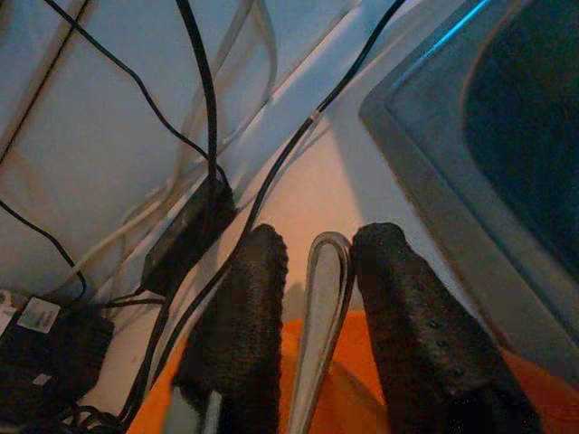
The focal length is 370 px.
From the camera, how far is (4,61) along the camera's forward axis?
0.913 ft

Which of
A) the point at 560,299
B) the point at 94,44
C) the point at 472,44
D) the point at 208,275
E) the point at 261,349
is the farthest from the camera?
the point at 208,275

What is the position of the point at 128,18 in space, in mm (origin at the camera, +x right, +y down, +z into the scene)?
(-122, -151, 271)

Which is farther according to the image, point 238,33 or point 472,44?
point 238,33

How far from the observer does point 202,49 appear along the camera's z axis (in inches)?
9.99

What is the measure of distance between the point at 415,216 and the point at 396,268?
122 mm

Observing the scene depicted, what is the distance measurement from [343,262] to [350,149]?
182 mm

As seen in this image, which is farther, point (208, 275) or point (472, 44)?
point (208, 275)

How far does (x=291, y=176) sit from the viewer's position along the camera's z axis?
315 mm

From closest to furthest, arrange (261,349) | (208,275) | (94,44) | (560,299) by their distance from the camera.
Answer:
(261,349) < (560,299) < (94,44) < (208,275)

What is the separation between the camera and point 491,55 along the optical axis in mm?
221

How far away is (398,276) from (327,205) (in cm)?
18.2

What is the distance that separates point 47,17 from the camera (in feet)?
0.863

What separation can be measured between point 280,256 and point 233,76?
0.280 meters

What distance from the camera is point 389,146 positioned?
0.774 feet

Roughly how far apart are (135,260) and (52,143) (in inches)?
6.27

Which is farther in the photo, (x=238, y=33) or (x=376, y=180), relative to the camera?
(x=238, y=33)

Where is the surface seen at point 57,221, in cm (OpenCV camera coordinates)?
(-25.4, 0.0, 39.4)

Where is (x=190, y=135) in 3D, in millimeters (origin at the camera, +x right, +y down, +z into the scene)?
(-95, -80, 342)

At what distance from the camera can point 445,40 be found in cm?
24.8

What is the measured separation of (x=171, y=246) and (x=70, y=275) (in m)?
0.171

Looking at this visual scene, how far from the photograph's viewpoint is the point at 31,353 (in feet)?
1.309

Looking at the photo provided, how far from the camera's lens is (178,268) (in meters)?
0.373
